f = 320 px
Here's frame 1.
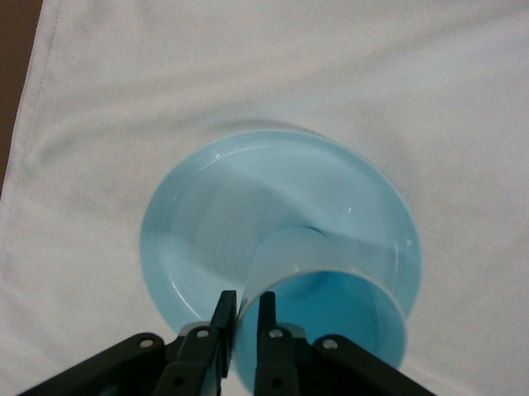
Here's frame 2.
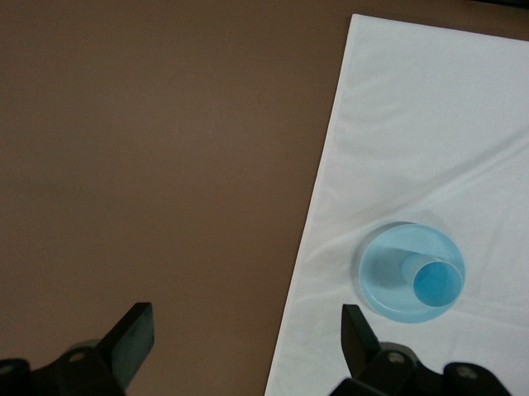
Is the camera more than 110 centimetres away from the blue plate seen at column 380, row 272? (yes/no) No.
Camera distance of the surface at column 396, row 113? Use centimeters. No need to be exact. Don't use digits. Fifty-six centimetres.
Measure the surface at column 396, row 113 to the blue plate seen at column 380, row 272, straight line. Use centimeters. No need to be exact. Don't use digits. Twenty-nine centimetres.
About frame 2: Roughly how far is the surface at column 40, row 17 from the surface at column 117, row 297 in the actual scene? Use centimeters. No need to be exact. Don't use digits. Fifty-six centimetres.
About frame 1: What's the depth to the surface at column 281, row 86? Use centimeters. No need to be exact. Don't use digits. Nineteen centimetres.
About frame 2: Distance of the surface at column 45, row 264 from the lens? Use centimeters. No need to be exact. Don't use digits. Sixty-five centimetres.
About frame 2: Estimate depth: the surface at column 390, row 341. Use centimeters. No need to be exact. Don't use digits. Sixty centimetres.
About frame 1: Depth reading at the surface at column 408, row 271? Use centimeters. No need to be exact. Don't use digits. Twenty-one centimetres.
